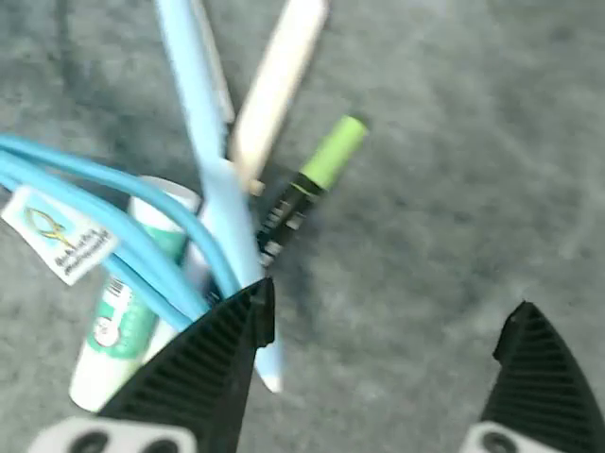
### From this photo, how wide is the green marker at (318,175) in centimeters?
approximately 1.1 centimeters

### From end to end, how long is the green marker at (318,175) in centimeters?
approximately 5.7 centimeters

